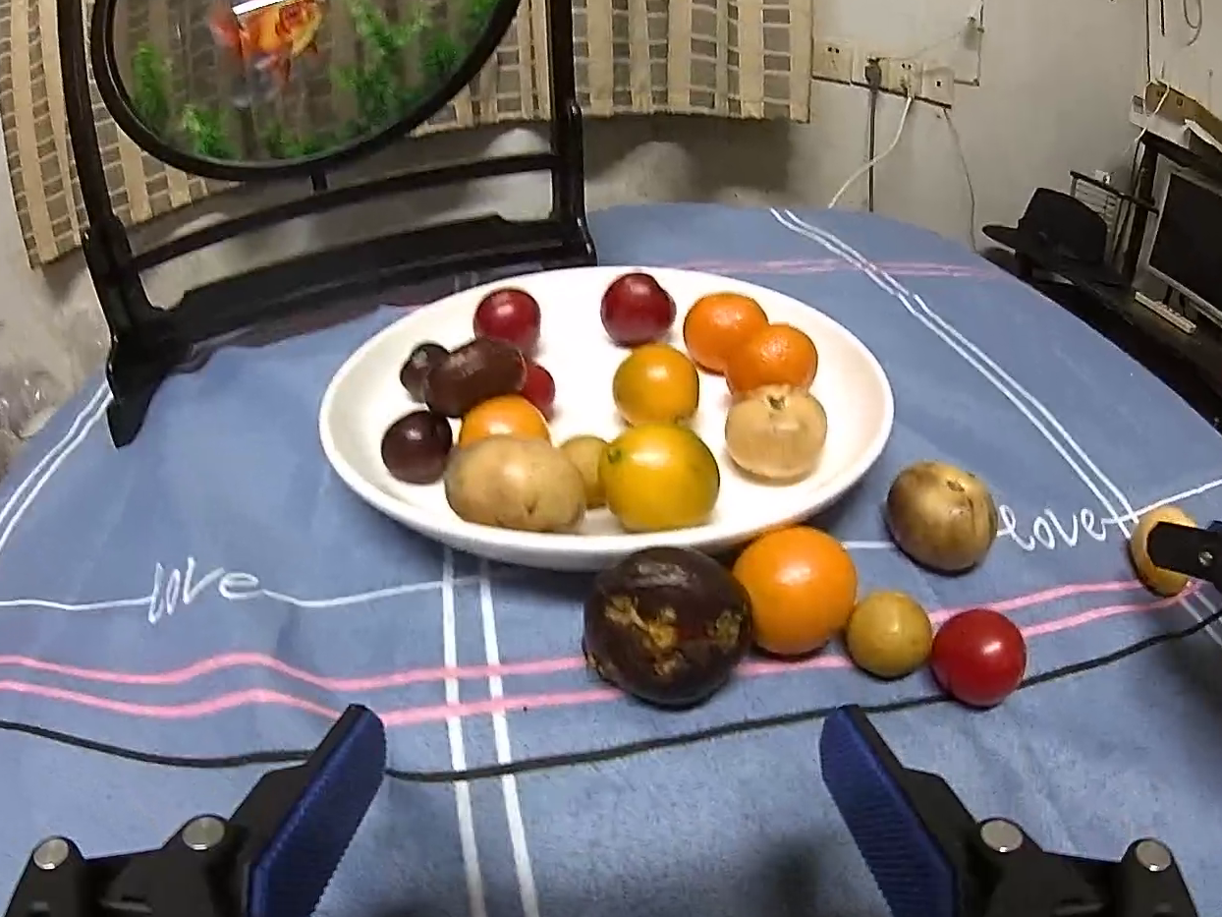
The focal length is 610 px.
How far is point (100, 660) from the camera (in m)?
0.177
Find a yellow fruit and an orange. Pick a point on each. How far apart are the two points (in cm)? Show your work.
Yellow fruit: at (659, 476), depth ≈ 19.1 cm
Orange: at (794, 592), depth ≈ 16.4 cm
Gap across the image ≈ 5.0 cm
Depth gap = 19.1 − 16.4 = 2.7 cm
Total distance = √(gap across the image² + depth gap²) = √(5.0² + 2.7²) = 5.7 cm
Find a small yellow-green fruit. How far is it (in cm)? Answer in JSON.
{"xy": [887, 633], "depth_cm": 16.5}
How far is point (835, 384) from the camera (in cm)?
26.8
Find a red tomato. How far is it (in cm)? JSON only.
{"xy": [977, 658], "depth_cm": 15.1}
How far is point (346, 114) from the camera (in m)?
0.293
